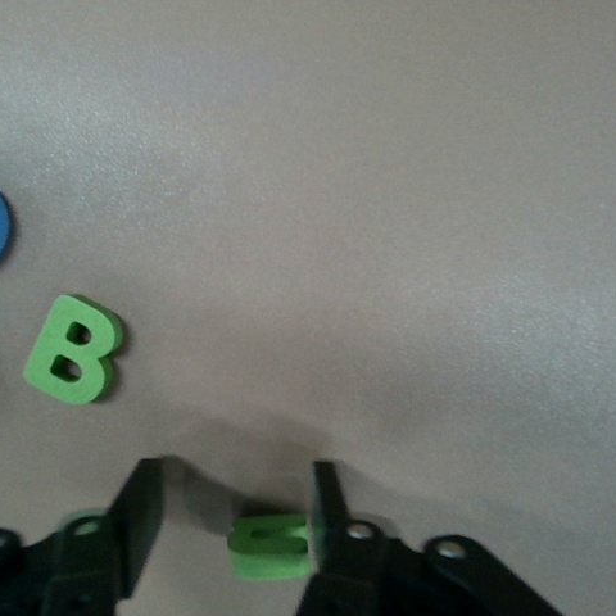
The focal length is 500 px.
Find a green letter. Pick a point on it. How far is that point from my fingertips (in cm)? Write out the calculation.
Where the fingertips would meet: pixel (235, 501), depth ≈ 16.4 cm
Green letter: pixel (271, 544), depth ≈ 15.0 cm
Ahead = object depth − fingertip depth = 15.0 − 16.4 = -1.4 cm
Right of the fingertips ≈ 1.2 cm
Down from the fingertips ≈ 0.8 cm
Straight-line distance = √(ahead² + right² + down²) = √((-1.4)² + 1.2² + 0.8²) = 2.0 cm
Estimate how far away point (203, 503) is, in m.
0.163
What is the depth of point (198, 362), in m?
0.158
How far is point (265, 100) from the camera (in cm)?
15.0
